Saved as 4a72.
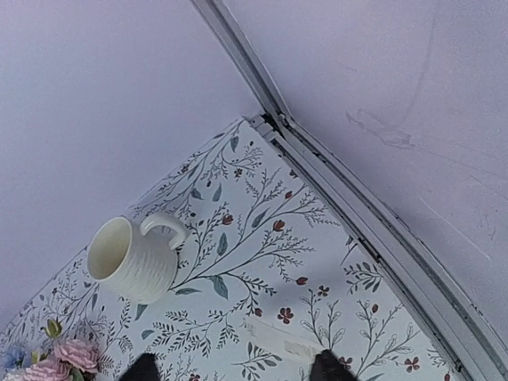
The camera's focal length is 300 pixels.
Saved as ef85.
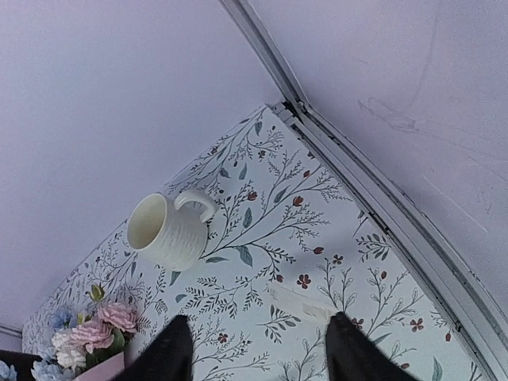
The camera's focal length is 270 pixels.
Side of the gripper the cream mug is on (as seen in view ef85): left
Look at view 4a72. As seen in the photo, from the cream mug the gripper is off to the right.
